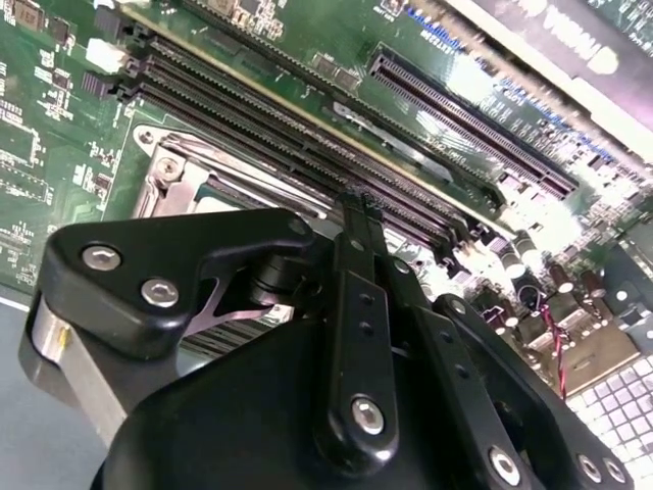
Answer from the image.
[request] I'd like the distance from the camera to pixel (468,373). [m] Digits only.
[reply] 0.082
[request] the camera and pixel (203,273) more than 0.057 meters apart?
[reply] yep
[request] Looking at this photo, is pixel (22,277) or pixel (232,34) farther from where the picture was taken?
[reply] pixel (22,277)
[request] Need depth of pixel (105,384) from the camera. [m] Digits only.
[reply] 0.064
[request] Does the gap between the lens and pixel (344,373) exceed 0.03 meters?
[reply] yep
